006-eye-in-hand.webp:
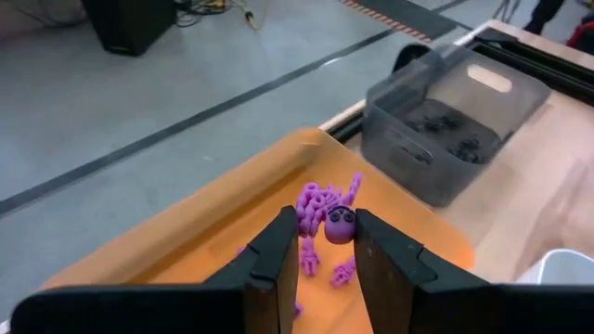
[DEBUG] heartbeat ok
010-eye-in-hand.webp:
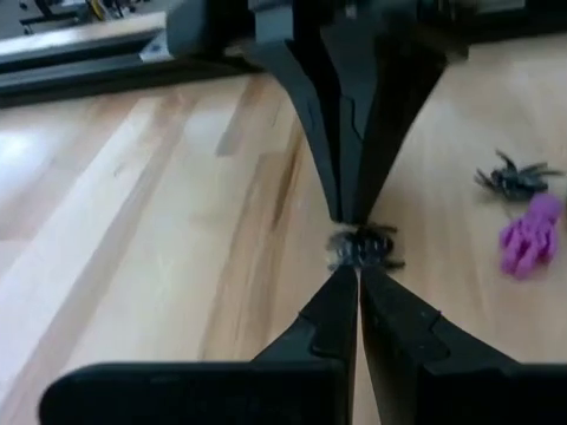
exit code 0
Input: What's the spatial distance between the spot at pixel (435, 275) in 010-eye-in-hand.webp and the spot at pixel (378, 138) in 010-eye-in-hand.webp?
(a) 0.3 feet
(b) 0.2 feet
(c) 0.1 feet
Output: (b)
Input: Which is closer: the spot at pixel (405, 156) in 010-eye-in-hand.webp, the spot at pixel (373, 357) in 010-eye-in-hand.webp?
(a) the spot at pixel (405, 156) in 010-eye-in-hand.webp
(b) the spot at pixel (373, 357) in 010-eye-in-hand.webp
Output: (b)
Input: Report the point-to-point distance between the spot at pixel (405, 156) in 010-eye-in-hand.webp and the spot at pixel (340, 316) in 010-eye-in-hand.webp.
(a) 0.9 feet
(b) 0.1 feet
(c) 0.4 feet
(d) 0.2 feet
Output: (c)
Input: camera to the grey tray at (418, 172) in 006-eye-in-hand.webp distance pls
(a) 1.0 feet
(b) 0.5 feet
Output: (a)
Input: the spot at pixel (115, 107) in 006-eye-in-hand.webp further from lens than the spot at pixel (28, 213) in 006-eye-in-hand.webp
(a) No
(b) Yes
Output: (b)
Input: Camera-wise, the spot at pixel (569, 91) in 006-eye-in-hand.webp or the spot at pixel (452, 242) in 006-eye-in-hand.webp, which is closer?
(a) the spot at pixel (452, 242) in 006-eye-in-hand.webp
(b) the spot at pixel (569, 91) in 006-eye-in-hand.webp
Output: (a)
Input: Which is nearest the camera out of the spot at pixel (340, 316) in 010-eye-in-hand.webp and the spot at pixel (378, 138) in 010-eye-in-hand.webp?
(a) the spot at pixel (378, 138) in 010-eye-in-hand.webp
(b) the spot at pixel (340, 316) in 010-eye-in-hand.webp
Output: (b)
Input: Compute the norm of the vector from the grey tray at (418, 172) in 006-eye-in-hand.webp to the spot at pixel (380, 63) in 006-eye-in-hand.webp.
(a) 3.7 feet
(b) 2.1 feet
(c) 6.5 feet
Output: (c)
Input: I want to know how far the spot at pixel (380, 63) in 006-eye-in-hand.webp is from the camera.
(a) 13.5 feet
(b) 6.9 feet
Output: (b)
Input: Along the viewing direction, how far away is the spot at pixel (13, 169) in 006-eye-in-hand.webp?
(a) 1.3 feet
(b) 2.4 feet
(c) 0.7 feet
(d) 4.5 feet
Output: (d)
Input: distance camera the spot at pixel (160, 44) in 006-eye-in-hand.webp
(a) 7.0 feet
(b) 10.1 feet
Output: (a)
